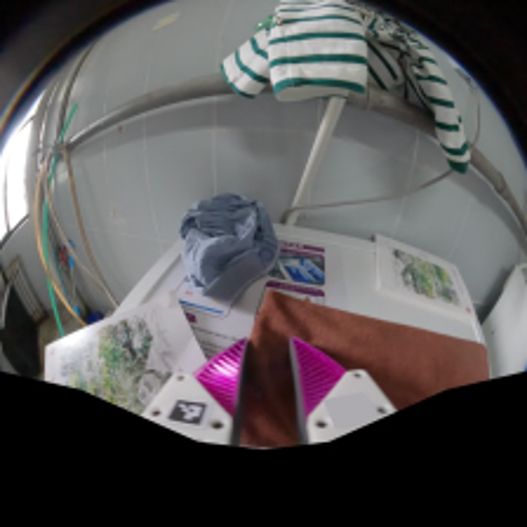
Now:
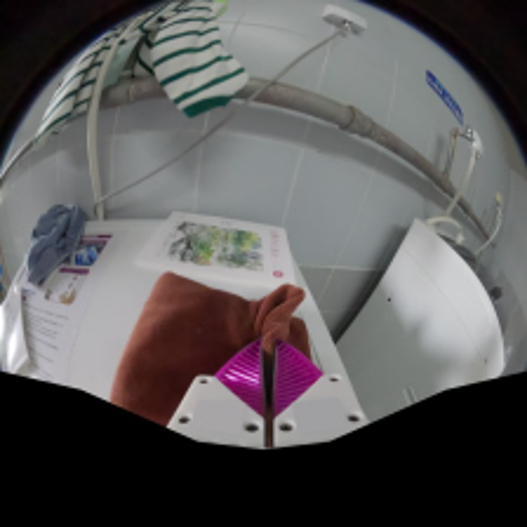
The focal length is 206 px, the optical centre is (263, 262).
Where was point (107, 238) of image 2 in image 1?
[319, 252]
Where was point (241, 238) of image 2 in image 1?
[440, 274]
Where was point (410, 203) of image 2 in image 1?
[513, 249]
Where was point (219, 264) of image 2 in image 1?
[439, 298]
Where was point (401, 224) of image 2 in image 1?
[506, 266]
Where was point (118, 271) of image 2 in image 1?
[364, 297]
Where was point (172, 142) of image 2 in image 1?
[387, 165]
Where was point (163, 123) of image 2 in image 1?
[379, 142]
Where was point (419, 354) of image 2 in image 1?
out of view
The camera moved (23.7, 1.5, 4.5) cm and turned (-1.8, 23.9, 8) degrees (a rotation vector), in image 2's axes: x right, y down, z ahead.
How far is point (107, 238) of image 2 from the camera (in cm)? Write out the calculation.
Same point in image 1: (319, 252)
Lens distortion: too large to triangulate
Depth ~ 29.6 cm
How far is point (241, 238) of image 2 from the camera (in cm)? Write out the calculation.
Same point in image 1: (440, 274)
Lens distortion: too large to triangulate
Depth ~ 35.5 cm
